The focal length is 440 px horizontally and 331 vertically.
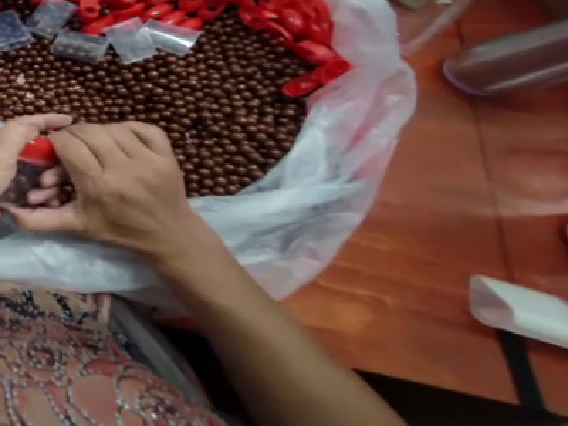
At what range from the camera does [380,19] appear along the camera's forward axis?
1.444 feet

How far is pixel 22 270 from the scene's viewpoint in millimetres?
319

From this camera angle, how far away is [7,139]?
0.27 meters

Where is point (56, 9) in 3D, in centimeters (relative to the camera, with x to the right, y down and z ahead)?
(-16.7, -25.6, 41.6)

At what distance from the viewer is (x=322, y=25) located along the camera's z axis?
53.3cm

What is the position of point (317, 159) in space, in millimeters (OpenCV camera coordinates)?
(37, -57, 501)

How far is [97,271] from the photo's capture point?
13.97 inches

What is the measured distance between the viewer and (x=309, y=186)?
0.48m

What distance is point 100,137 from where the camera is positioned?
30.3 centimetres

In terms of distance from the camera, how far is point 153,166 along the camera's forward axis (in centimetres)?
32.1

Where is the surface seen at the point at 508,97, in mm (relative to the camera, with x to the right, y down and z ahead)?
(215, -169, 705)

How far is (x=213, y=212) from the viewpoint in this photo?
1.420ft
